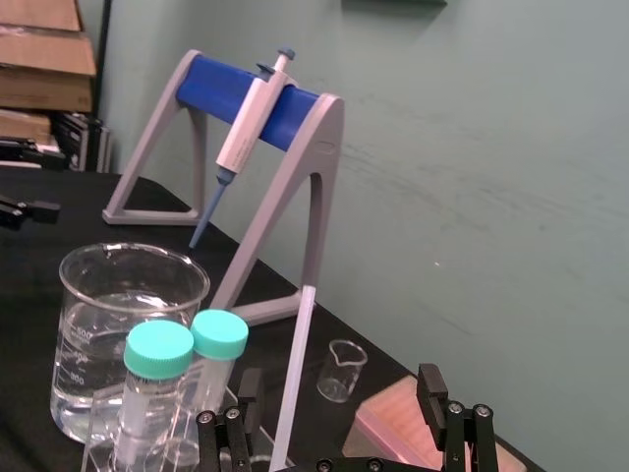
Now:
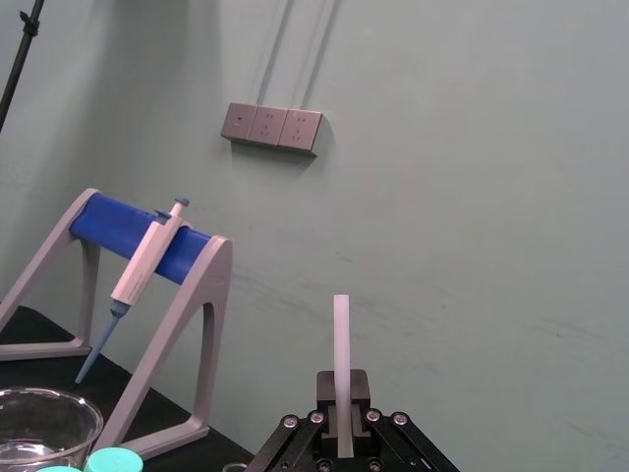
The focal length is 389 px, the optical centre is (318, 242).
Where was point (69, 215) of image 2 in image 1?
[174, 80]
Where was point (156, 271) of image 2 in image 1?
[261, 137]
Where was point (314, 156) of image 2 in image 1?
[444, 4]
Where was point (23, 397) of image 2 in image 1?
[134, 253]
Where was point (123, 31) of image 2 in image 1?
out of view
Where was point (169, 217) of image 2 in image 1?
[273, 73]
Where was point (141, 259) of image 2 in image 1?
[244, 121]
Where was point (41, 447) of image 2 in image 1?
[157, 300]
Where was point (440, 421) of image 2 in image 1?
[569, 327]
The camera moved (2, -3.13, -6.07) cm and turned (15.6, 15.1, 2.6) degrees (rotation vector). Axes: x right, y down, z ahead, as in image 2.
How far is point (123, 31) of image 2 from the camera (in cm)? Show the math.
Same point in image 1: out of view, so can't triangulate
Depth by eye ≈ 123.9 cm
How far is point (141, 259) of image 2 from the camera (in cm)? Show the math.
Same point in image 1: (244, 121)
Lens distortion: small
Corrected for the turn = (244, 121) rotated by (-15.6, -15.1, -2.6) degrees = (132, 231)
Disparity in y = 231 - 259 = -28 px
Pixels from centre = 231 - 242 = -11 px
Depth = (focal length · move down - pixels from centre · move ahead) / disparity = (389 · (-3.13) - (-11) · (-6.07)) / (-28) = (-1217.57 - 66.77) / (-28) = -1284.34 / (-28) = 45.9 cm
